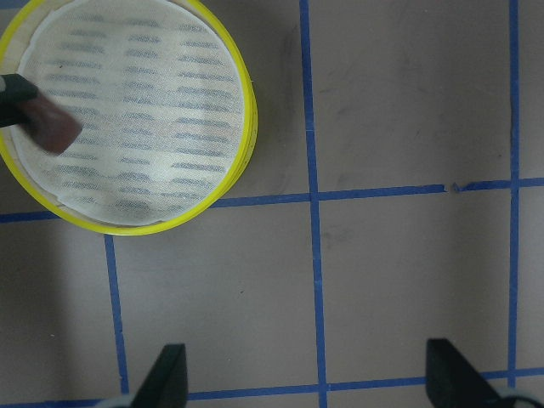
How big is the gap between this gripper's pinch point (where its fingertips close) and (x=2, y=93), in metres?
0.25

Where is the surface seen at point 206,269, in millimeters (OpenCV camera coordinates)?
(-84, 82, 469)

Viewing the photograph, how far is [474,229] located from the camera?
46.7 centimetres

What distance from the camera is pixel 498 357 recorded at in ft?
1.59

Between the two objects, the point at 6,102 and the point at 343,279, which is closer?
the point at 6,102

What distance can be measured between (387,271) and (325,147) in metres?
0.17

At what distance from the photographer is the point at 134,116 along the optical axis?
36.6cm

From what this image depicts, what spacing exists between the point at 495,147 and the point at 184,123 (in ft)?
1.15

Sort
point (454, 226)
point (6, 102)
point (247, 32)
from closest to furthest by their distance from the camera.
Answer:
point (6, 102) < point (247, 32) < point (454, 226)

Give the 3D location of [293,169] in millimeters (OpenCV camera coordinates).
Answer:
(19, -37, 456)

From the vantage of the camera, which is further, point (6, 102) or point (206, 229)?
point (206, 229)

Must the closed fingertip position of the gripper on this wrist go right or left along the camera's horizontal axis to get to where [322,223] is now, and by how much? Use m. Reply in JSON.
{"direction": "right", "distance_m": 0.043}

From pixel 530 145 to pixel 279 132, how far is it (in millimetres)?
293

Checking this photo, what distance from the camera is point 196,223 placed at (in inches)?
18.20

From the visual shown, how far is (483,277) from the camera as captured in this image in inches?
18.66

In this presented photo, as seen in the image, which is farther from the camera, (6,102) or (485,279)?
(485,279)

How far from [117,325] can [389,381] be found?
0.34m

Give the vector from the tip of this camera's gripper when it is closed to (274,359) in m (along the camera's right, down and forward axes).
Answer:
(-0.015, 0.134, 0.323)

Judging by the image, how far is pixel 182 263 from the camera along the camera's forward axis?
1.534 feet

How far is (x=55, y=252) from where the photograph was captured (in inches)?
18.25

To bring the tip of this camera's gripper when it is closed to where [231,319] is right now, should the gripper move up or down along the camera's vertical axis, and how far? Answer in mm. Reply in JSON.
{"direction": "down", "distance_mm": 83}

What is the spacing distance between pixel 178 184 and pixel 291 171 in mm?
139

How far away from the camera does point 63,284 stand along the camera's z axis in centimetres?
46.8

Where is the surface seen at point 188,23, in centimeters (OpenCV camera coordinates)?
(-7.9, -15.8, 34.7)

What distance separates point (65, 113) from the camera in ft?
0.99

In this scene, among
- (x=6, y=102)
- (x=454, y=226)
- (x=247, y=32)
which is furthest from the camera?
(x=454, y=226)

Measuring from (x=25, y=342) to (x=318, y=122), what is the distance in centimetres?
44.1
